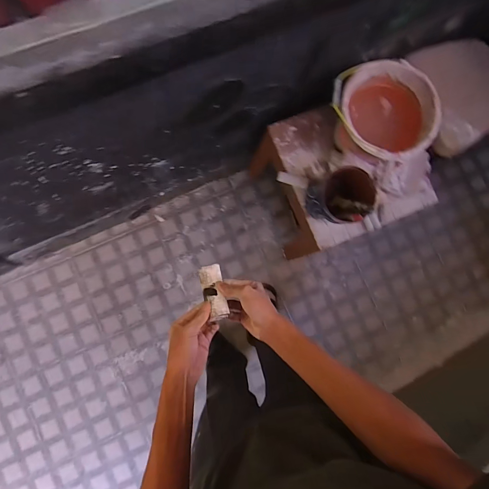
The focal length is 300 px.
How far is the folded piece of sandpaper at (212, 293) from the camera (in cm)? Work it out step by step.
Edge pixels: (208, 265), (220, 320)
Physical span ~ 10.0 cm
Span in the image = sqrt((220 - 208)**2 + (320 - 265)**2) = 56 px
Distance from the camera = focal length * physical span / span in the image = 300 * 10.0 / 56 = 53.6 cm
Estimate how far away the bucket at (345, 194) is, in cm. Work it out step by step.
Edge pixels: (305, 194), (377, 194)
Physical span ~ 21.7 cm
Span in the image = 377 - 305 = 72 px
Distance from the camera = focal length * physical span / span in the image = 300 * 21.7 / 72 = 90.4 cm
